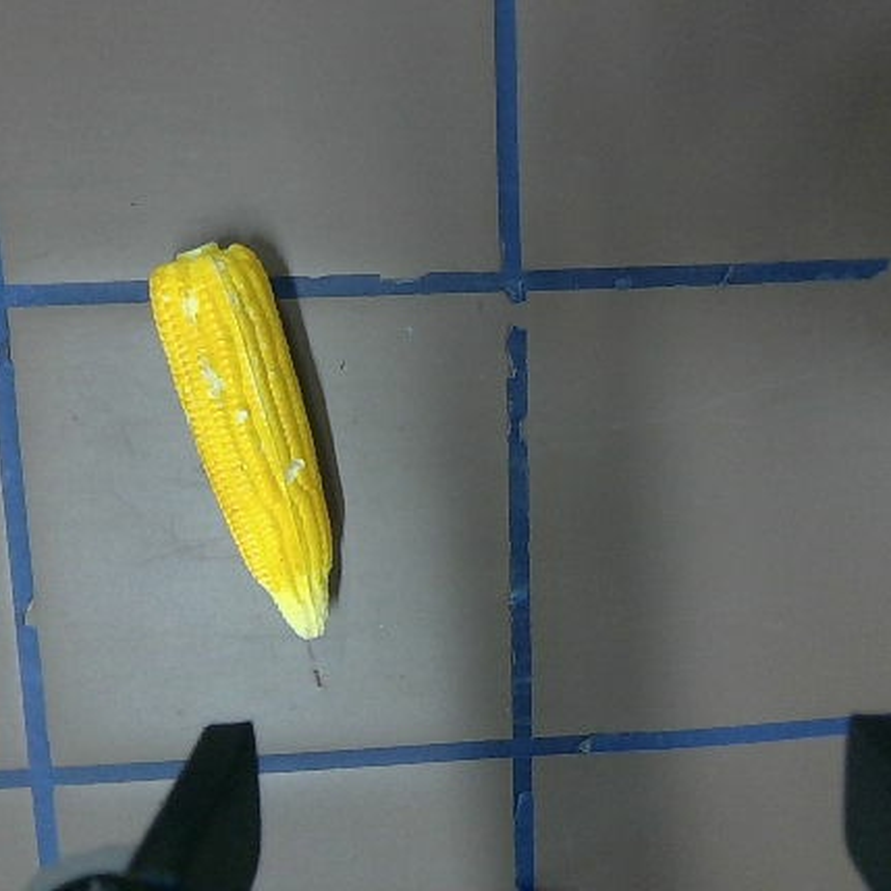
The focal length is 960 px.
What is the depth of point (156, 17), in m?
0.428
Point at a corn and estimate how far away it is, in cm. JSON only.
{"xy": [210, 298], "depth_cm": 40.1}
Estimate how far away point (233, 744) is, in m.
0.137
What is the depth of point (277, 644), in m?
0.478
